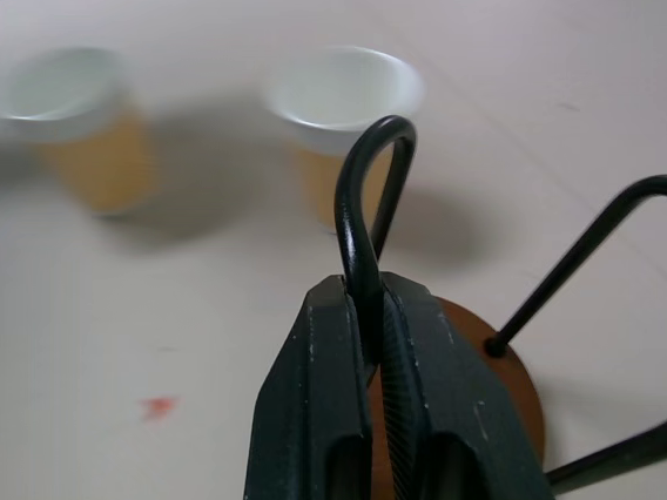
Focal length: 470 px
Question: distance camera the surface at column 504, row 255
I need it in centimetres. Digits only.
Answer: 27.0

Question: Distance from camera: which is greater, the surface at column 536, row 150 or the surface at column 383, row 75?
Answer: surface at column 536, row 150

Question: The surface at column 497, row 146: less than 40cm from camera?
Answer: yep

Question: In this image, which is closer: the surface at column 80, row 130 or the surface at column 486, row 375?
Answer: surface at column 486, row 375

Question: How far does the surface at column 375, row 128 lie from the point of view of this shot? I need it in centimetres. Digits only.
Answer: 10.0

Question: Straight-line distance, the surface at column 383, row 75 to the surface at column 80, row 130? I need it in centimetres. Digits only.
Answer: 17.0

